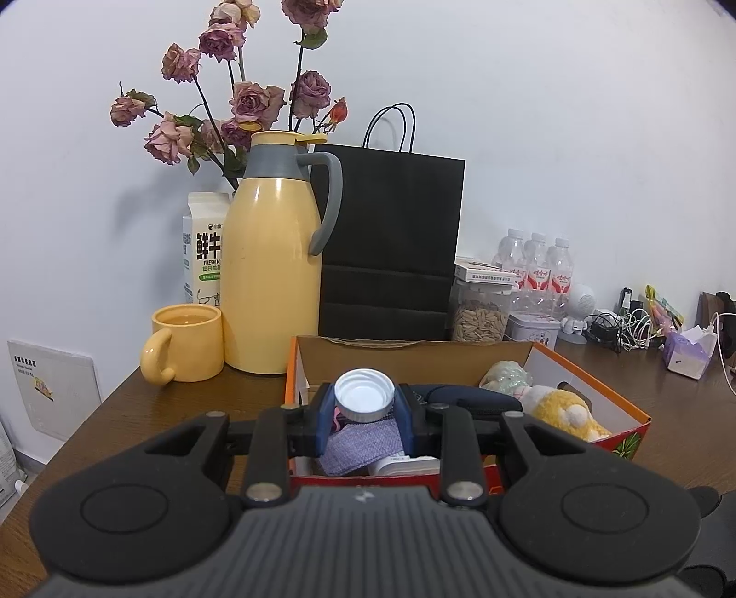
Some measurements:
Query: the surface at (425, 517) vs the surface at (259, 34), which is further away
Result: The surface at (259, 34), it's more distant.
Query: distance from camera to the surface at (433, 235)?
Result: It's about 55.5 centimeters away.
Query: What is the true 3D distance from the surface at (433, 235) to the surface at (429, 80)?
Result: My estimate is 34.6 centimeters.
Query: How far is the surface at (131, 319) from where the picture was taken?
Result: About 65.7 centimeters from the camera.
